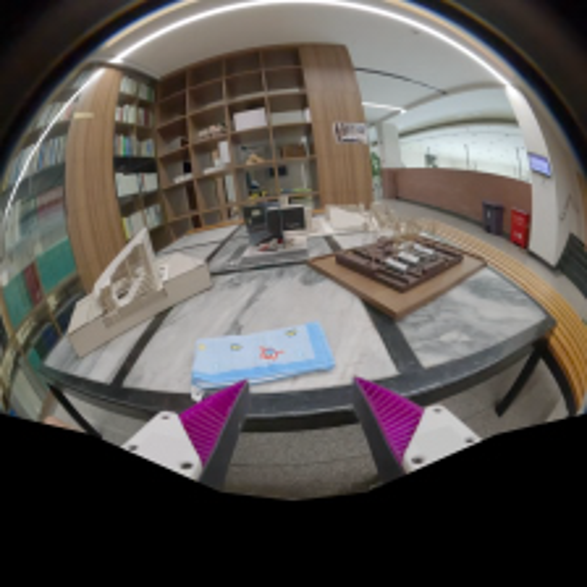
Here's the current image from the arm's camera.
Q: What's the depth of pixel (221,258) in this frame?
A: 1.03 m
Q: If I'm looking through this camera, how far away is pixel (441,189)?
A: 4.37 m
Q: Pixel (203,171) farther than pixel (438,297) by?
A: 2.16 m
